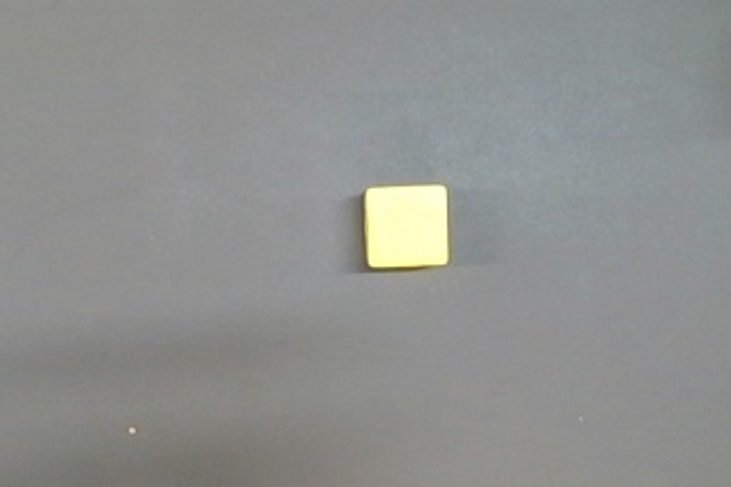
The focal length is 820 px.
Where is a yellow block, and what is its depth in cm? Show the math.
Location: (403, 214)
Endpoints: (365, 226), (448, 226)
Apparent size = 448 - 365 = 83 px
Real size ≈ 5.0 cm
Distance from the camera = focal length × real size / apparent size = 820 × 5.0 / 83 = 49.4 cm
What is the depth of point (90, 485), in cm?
58.6
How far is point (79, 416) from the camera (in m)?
0.58
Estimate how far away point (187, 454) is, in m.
0.58
